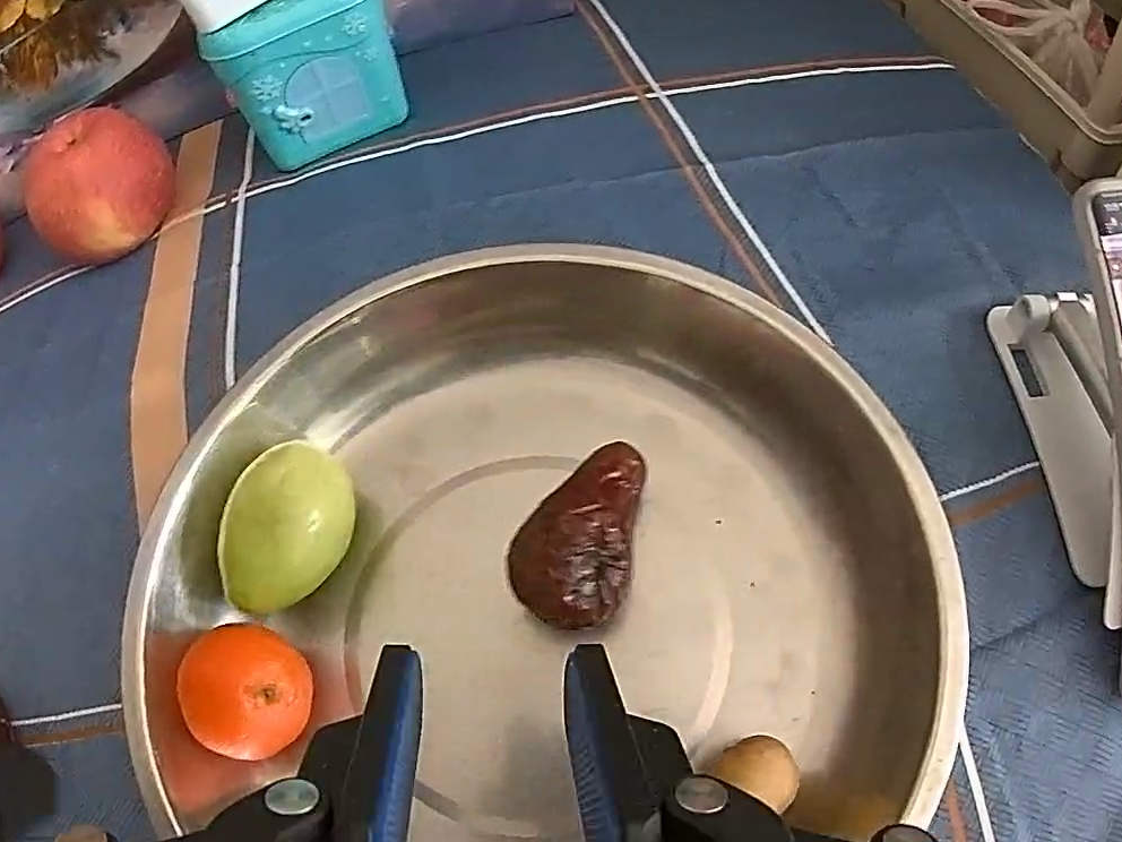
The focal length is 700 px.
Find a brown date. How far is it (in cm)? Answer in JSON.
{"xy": [578, 537], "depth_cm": 17.2}
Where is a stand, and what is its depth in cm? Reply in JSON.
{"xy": [1069, 465], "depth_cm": 17.2}
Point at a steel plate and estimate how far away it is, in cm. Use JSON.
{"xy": [849, 435], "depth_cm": 17.1}
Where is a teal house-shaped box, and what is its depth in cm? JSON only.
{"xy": [312, 61], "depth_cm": 24.1}
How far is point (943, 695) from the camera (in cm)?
13.4
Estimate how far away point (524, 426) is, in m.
0.216
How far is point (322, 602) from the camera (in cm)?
20.5
